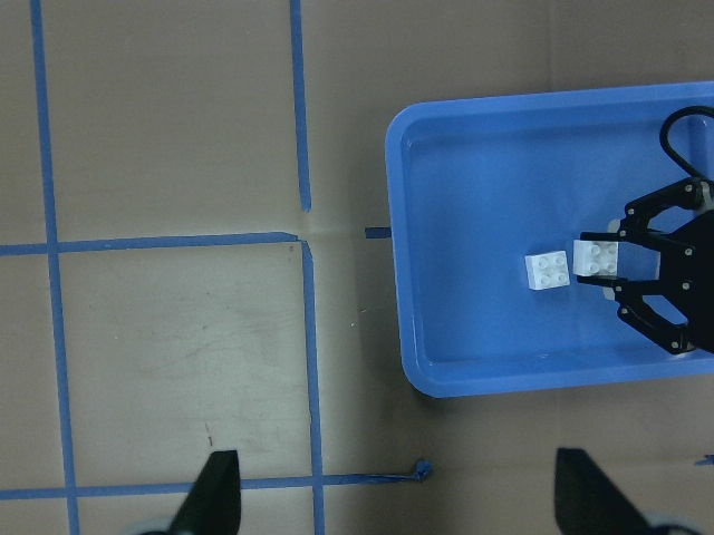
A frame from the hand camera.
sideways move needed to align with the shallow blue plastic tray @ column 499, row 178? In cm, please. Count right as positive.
11.8
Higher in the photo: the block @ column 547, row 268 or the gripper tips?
the block @ column 547, row 268
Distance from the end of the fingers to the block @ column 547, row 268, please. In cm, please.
36.2
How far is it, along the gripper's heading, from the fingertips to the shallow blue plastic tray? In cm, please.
34.8
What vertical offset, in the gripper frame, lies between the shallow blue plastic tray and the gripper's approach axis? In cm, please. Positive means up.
10.6
